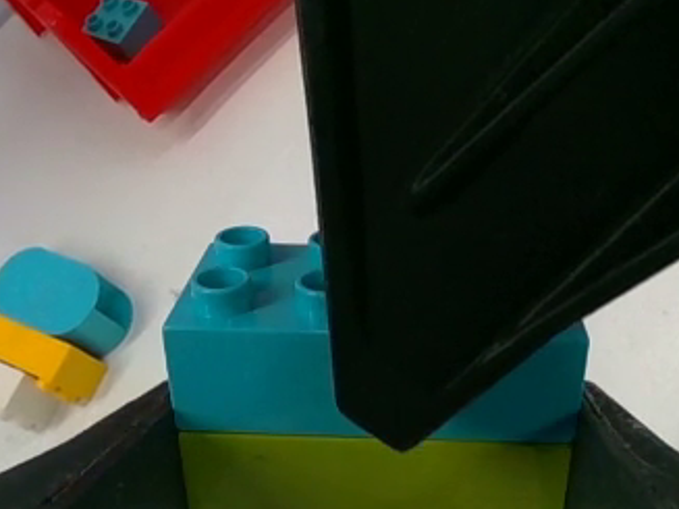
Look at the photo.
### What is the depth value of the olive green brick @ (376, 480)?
13 cm

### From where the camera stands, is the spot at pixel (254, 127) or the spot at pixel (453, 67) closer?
the spot at pixel (453, 67)

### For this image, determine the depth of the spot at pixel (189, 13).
43 cm

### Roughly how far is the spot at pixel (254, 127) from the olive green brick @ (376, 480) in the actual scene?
34 cm

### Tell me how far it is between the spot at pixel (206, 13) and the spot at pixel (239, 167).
8 cm

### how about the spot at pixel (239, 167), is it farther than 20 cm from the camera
yep

